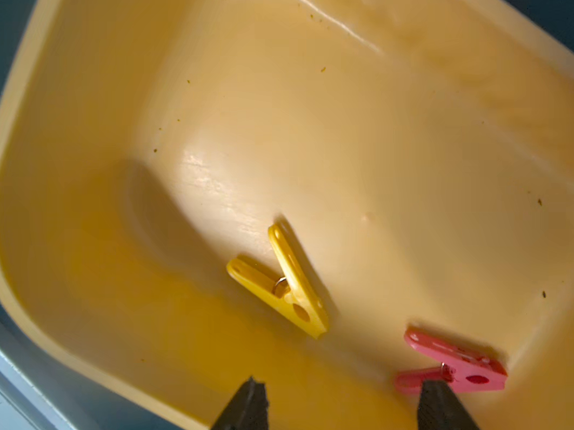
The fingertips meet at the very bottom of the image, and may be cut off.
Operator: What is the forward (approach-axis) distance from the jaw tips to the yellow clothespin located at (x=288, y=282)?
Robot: 82 mm
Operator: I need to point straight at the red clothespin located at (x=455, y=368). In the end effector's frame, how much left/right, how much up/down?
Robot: 61 mm right / 69 mm down
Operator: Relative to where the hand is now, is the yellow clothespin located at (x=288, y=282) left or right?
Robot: left
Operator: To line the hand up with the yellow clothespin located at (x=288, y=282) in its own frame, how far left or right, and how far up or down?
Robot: 25 mm left / 25 mm down
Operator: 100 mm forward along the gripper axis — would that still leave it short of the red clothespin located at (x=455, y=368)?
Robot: nope
